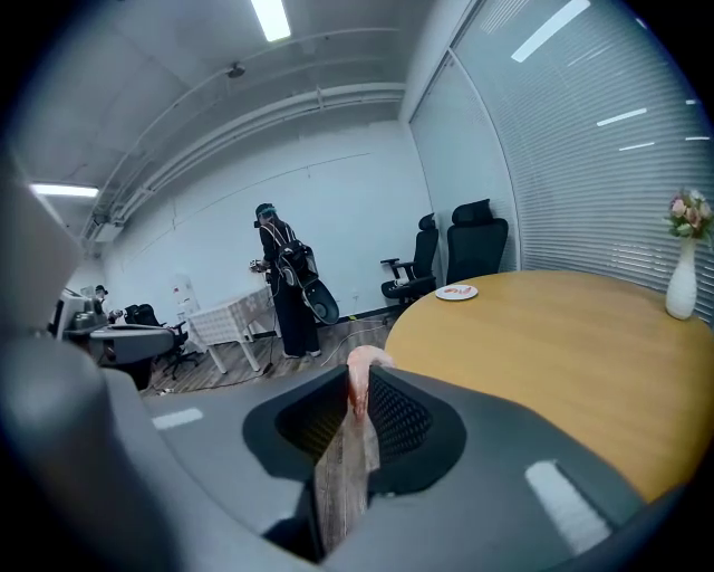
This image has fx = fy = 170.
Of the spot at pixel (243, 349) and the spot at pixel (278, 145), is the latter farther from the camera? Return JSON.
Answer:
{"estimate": true}
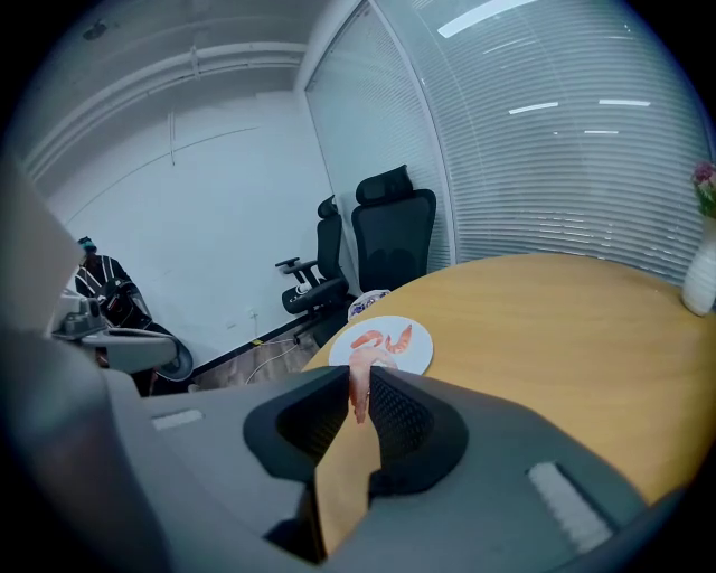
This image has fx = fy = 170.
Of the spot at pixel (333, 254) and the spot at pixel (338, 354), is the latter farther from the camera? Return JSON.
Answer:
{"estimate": false}
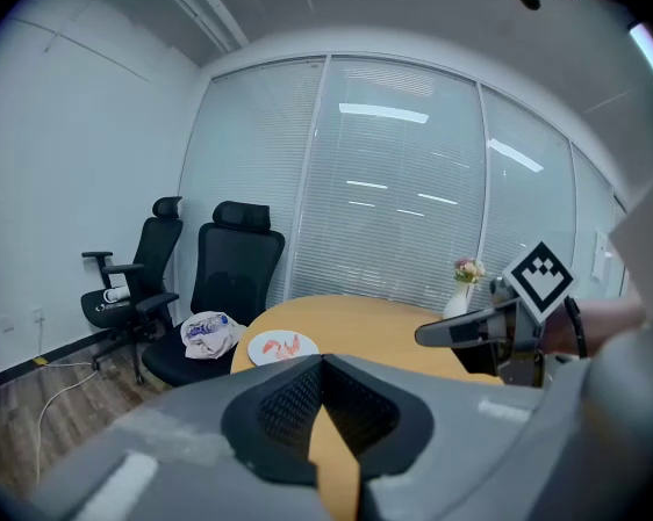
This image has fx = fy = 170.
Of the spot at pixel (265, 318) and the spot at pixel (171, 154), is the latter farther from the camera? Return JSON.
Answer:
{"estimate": true}
